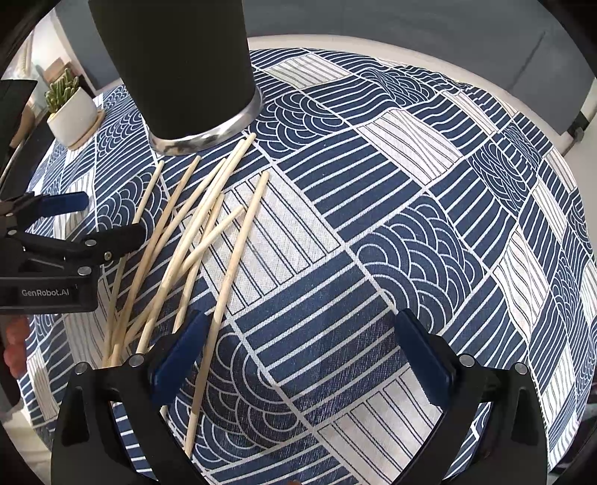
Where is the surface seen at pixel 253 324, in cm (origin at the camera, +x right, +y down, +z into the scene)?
(-2.2, 3.8, 10.9)

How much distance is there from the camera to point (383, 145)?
15.0 cm

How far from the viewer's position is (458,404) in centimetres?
4.2

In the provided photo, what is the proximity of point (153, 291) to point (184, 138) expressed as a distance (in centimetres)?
11.7

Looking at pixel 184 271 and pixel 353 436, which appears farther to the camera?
pixel 184 271

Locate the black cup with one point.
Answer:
(179,67)

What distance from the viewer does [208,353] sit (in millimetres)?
103

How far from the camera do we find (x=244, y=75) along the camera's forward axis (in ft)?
0.443

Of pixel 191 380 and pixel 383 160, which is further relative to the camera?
pixel 383 160

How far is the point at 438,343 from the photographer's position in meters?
0.073

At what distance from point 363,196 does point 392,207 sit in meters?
0.019

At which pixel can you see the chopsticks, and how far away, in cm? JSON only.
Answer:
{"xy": [194, 239], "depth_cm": 12.7}

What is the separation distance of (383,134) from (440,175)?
0.177ft

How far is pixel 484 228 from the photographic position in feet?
0.411

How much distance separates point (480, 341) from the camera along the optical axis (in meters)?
0.098

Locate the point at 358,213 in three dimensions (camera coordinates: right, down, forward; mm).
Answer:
(36, -21, 130)

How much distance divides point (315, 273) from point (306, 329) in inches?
1.15

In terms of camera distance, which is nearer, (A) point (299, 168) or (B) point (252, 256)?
(B) point (252, 256)

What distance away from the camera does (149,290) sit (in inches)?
4.58
